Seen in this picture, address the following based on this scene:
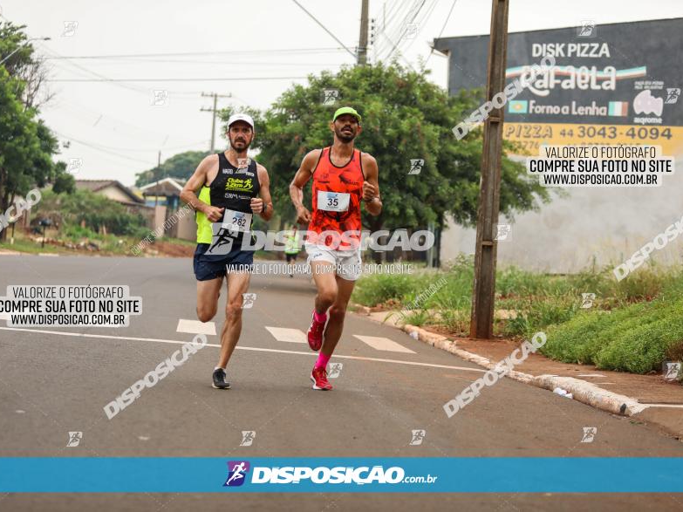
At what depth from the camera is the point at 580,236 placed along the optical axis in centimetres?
4097

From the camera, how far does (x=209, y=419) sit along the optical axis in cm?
671

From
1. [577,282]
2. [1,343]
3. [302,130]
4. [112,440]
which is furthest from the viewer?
[302,130]

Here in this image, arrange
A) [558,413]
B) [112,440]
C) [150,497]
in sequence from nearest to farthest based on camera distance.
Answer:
[150,497]
[112,440]
[558,413]

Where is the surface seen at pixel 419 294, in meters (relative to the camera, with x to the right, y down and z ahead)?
(1.58, 0.78, 19.99)

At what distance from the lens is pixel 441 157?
1053 inches

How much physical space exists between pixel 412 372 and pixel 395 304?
10.8 m

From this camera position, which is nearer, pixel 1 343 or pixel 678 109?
pixel 1 343

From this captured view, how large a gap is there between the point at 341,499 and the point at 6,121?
43.5 meters

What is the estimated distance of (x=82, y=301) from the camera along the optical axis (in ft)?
52.1

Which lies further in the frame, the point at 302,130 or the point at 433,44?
the point at 433,44

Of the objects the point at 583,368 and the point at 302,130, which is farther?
the point at 302,130

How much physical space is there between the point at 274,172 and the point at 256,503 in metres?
22.3

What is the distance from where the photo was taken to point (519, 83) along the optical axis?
40622 mm

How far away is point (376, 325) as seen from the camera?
18040mm

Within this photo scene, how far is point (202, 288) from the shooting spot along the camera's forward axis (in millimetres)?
8377

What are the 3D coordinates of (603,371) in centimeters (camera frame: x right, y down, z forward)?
(292, 129, 1100)

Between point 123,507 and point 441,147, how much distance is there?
2267 cm

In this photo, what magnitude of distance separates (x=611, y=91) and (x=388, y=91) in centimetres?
1705

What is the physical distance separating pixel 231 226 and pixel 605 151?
3302 cm

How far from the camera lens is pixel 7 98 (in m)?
44.9

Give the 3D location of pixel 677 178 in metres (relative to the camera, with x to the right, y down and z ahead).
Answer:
(13.60, -3.14, 39.95)

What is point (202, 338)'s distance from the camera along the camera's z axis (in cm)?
1243
